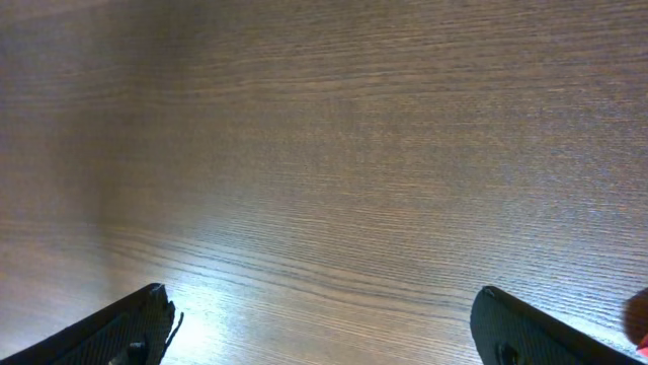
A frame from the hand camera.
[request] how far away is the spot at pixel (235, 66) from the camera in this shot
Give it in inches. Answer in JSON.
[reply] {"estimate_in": 11.3}
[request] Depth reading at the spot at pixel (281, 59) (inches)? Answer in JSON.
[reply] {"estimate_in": 10.6}
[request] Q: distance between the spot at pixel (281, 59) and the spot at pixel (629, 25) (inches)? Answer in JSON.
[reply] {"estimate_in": 8.9}
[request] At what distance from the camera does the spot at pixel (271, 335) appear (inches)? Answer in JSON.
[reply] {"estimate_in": 12.3}
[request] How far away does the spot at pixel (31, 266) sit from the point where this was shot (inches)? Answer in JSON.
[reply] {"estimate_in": 17.4}
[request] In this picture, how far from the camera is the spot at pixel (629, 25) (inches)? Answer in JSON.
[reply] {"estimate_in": 7.4}
